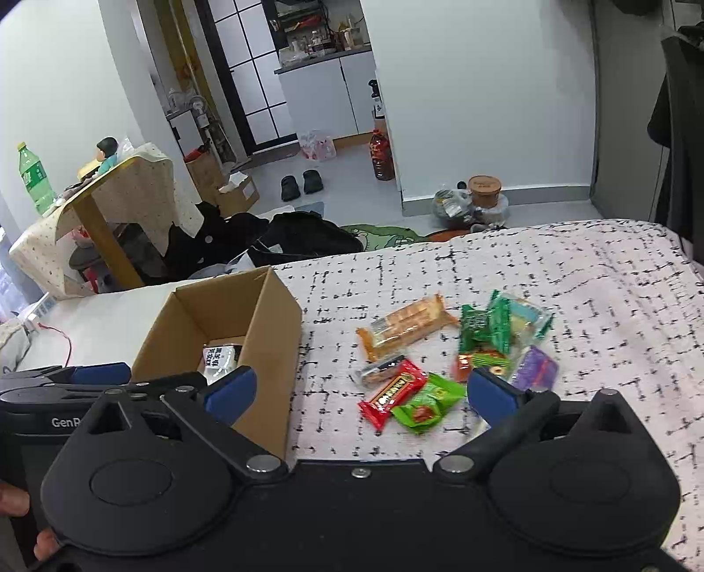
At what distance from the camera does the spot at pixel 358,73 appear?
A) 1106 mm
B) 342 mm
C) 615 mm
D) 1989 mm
D
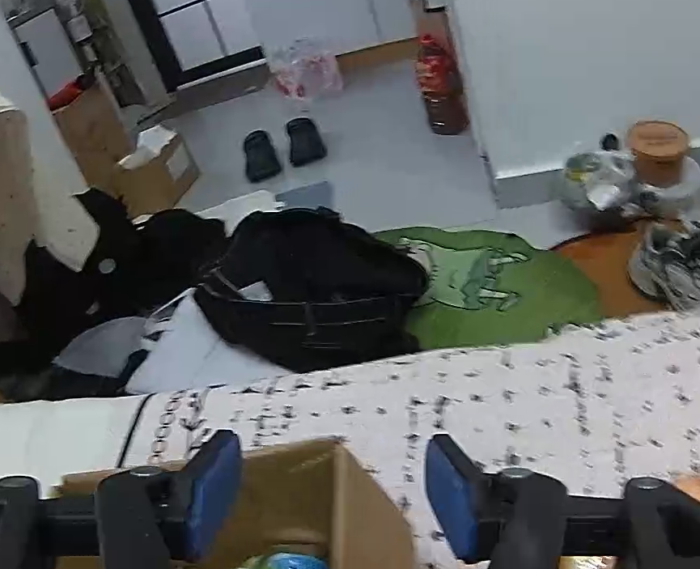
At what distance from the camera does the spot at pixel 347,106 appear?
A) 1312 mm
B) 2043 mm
B
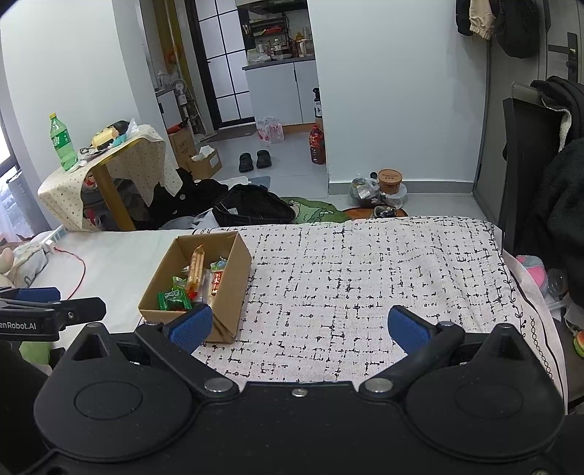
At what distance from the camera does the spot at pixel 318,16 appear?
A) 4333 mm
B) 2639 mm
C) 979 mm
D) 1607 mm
C
